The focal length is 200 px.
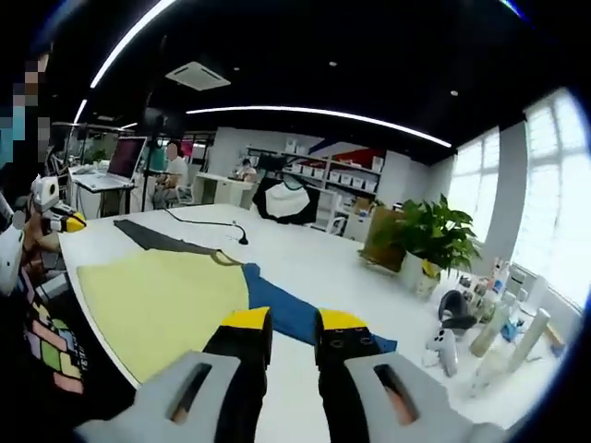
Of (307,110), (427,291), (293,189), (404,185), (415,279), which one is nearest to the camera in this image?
(427,291)

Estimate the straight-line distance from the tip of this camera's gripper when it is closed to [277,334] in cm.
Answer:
24.6

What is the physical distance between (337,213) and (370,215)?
54.0 centimetres

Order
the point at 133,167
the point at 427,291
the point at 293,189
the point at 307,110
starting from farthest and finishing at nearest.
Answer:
1. the point at 307,110
2. the point at 293,189
3. the point at 133,167
4. the point at 427,291

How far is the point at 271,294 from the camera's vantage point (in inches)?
17.16

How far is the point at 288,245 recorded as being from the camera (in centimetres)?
83.2

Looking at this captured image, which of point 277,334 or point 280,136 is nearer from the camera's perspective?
point 277,334

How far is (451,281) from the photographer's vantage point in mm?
738

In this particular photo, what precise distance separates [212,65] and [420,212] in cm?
330.4

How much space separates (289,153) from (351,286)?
5.39 metres

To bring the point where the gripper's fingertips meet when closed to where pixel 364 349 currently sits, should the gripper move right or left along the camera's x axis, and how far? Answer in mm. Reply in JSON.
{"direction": "right", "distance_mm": 19}

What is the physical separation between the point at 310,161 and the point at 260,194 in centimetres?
432.5

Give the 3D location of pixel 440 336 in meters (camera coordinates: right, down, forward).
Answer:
(0.330, 0.261, 0.284)

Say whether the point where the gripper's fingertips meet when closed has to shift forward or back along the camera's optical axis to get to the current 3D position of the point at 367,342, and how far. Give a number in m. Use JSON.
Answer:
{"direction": "back", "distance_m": 0.057}

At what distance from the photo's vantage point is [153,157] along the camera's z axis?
162.3 centimetres

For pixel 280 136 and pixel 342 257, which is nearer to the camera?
pixel 342 257

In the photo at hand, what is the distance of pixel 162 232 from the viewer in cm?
60.3

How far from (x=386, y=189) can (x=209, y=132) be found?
20.943 feet

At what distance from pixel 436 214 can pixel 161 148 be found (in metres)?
2.34

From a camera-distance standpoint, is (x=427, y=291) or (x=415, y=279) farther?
(x=415, y=279)

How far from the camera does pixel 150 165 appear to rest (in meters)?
1.62

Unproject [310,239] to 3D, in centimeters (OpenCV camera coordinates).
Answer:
(9.0, 9.7, 100.2)

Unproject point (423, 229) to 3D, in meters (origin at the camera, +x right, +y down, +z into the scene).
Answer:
(0.435, 0.029, 0.547)

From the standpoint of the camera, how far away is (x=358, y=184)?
488.8cm

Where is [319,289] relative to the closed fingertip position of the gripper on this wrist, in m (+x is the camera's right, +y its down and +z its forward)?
(0.063, 0.135, 0.387)

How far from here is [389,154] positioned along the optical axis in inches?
182.91

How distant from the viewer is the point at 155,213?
0.77 metres
